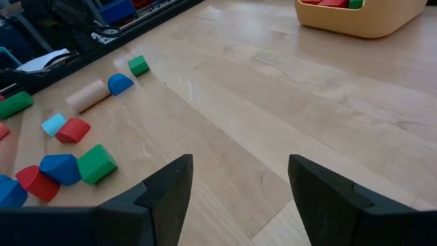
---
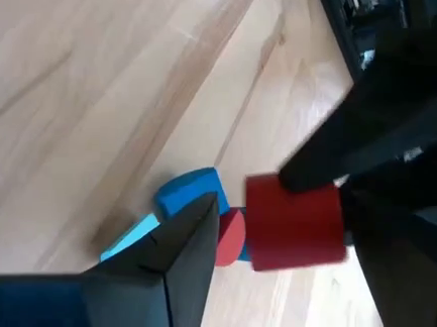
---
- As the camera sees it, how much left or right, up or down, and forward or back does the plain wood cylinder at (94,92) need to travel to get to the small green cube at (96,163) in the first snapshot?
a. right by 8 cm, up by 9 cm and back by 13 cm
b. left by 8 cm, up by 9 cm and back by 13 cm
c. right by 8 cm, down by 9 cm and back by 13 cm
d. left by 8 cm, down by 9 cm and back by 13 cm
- c
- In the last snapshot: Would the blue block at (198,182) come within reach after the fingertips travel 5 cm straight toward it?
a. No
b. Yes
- a
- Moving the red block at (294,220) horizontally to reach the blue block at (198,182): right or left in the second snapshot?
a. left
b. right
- a
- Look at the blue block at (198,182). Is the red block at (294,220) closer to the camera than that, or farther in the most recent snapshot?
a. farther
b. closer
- b
